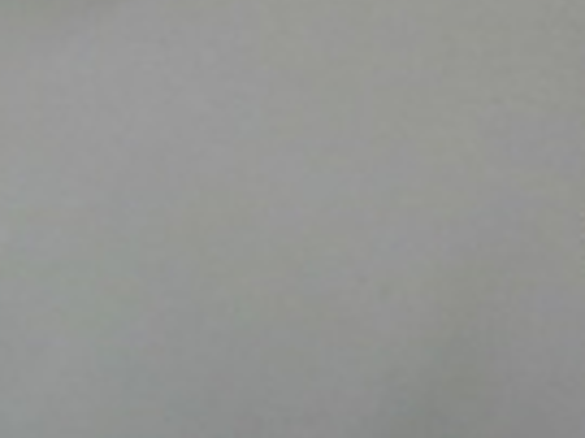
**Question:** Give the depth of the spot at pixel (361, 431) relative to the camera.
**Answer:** Roughly 6.4 in.

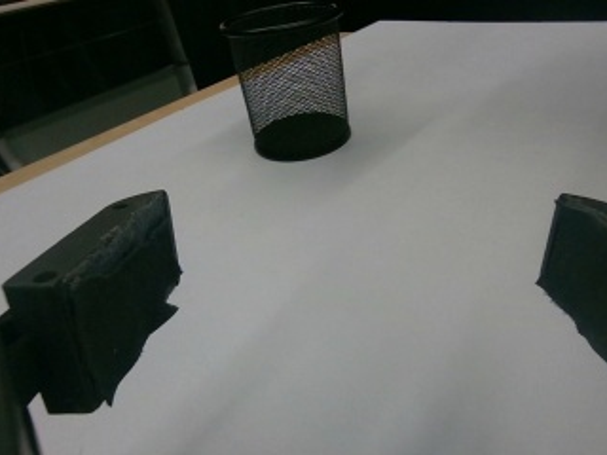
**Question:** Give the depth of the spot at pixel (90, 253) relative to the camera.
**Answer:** Roughly 2.8 in.

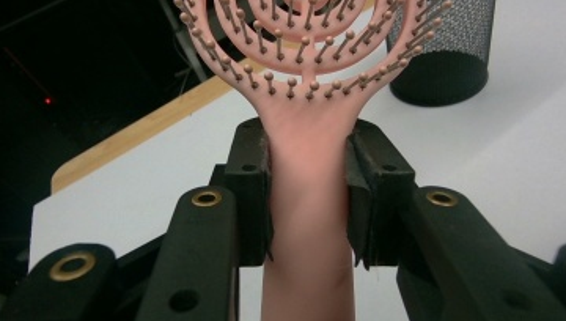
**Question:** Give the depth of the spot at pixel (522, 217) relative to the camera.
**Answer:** Roughly 8.0 in.

